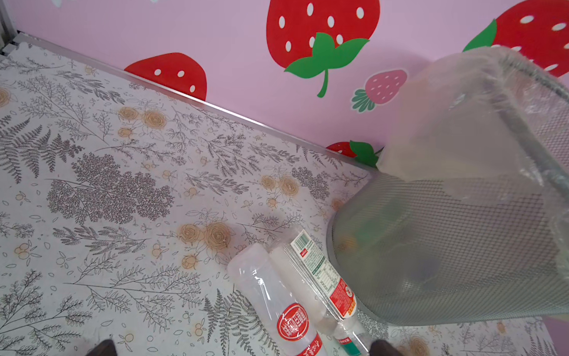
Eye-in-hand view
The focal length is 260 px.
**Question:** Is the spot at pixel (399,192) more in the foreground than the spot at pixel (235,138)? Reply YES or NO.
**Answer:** YES

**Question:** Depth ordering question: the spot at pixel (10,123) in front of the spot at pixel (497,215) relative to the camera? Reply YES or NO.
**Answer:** NO

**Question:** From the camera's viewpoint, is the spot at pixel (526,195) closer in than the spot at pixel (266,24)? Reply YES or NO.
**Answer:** YES

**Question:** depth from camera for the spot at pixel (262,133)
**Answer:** about 52.9 cm

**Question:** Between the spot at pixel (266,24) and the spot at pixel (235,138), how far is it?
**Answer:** about 17.9 cm

